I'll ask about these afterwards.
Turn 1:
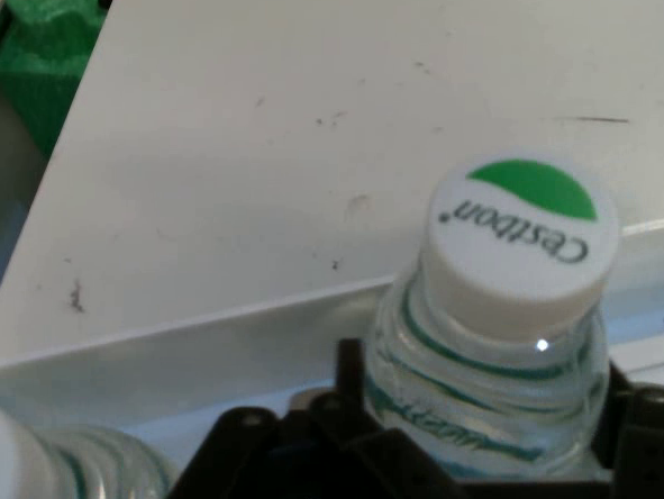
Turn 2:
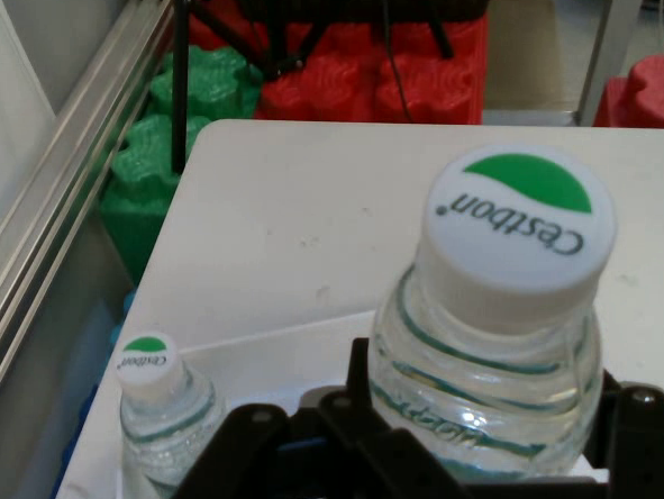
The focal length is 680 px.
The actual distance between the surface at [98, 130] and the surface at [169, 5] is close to 0.305 m.
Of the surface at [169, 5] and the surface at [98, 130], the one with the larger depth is the surface at [169, 5].
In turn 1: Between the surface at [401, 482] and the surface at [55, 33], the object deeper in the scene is the surface at [55, 33].
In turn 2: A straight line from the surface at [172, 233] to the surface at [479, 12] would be 0.542 m long.
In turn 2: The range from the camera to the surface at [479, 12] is 0.933 m.
